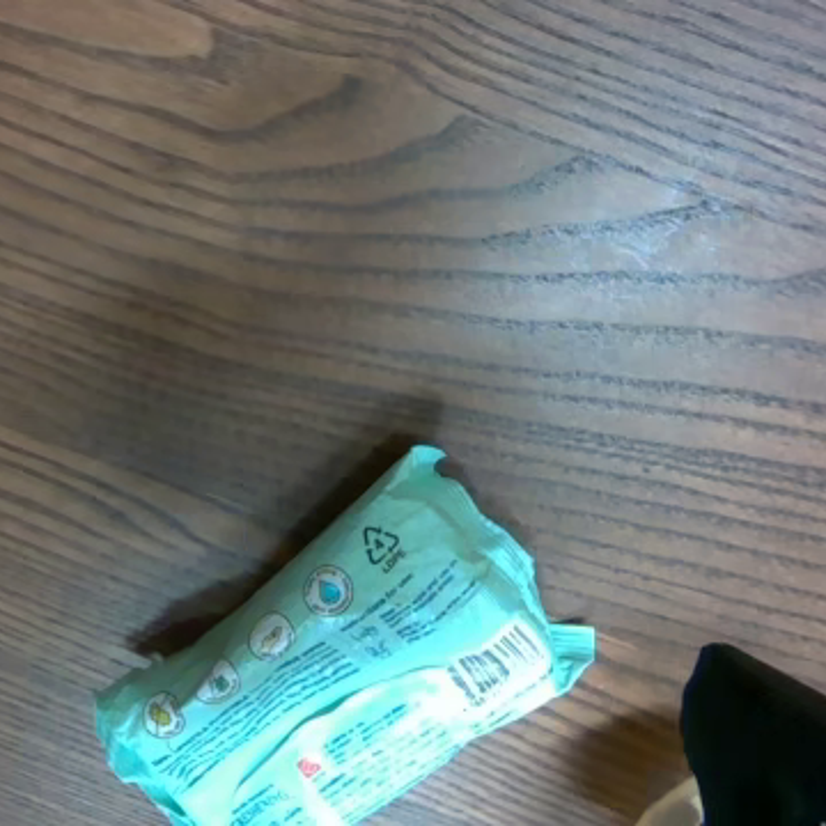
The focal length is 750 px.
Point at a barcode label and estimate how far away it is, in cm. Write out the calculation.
Location: (492, 673)
Edge pixels: (464, 692), (538, 642)
Size in pixels = √((538 - 464)² + (692 - 642)²) = 89 px
True size ≈ 2.4 cm
Distance = focal length × true size / size in pixels = 750 × 2.4 / 89 = 20.2 cm
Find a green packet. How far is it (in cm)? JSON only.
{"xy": [391, 650], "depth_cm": 19.3}
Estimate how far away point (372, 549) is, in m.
0.19
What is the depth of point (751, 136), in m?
0.18
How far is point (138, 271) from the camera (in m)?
0.21
